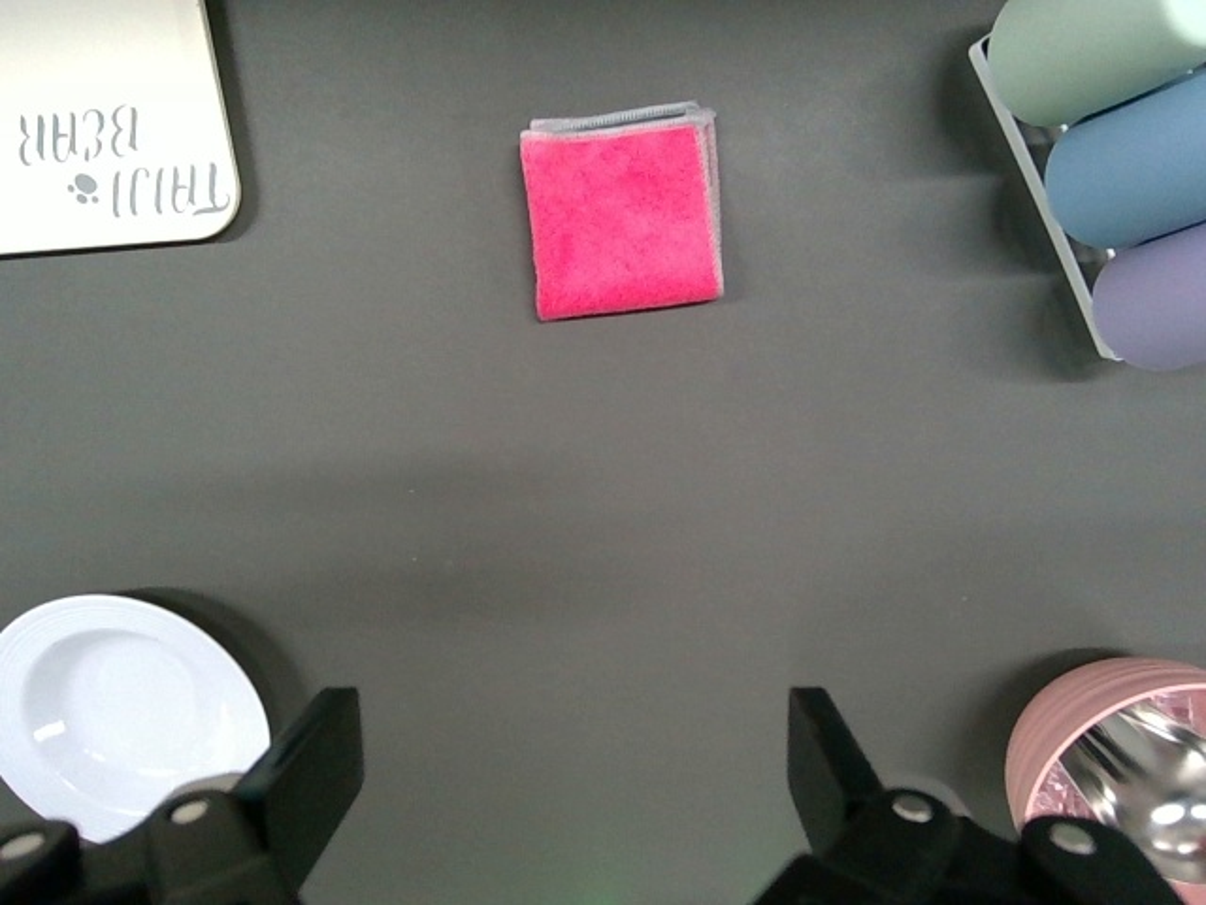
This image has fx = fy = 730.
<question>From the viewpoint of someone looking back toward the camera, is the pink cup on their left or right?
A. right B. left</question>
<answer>B</answer>
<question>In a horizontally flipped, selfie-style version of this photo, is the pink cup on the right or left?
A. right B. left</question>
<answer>B</answer>
